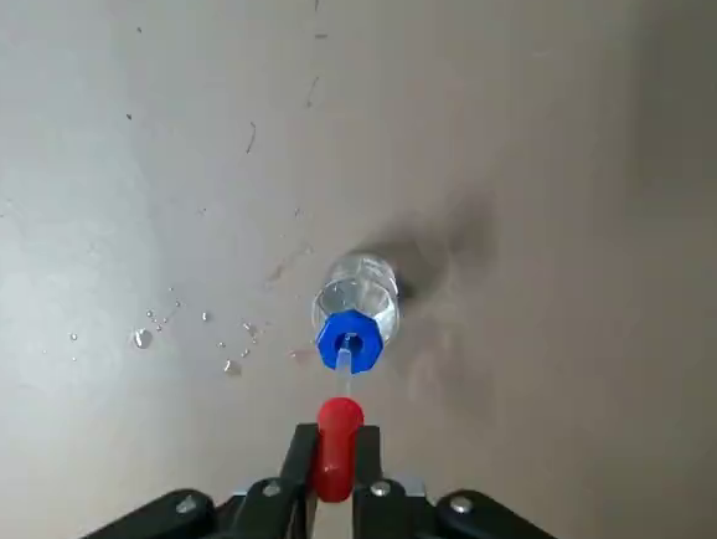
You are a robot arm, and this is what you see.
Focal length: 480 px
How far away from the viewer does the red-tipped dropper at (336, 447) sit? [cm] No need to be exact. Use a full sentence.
Measured from the camera, the red-tipped dropper at (336, 447) is 14 cm away.

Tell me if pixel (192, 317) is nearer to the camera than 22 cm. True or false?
False

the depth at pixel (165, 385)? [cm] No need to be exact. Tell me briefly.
The camera's distance to pixel (165, 385) comes out to 40 cm.

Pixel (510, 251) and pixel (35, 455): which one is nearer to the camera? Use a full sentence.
Of pixel (35, 455) and pixel (510, 251), the one nearer the lens is pixel (510, 251).

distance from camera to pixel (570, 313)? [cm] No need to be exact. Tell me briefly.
Along the camera's viewing axis, pixel (570, 313) is 37 cm out.

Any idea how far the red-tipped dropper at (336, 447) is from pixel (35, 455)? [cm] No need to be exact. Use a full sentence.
The vector from the red-tipped dropper at (336, 447) to pixel (35, 455) has a length of 41 cm.

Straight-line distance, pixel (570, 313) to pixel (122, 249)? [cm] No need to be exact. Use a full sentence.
Taking depth into account, pixel (570, 313) and pixel (122, 249) are 34 cm apart.

